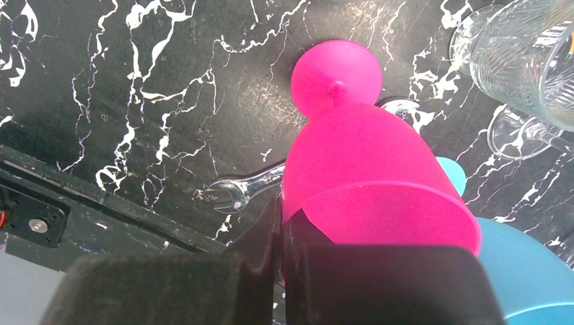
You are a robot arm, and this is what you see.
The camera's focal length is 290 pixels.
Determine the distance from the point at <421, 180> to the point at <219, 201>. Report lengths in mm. 253 millimetres
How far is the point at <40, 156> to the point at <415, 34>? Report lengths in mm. 378 millimetres
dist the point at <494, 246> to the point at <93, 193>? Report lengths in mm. 376 millimetres
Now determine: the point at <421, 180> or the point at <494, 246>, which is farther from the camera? the point at <494, 246>
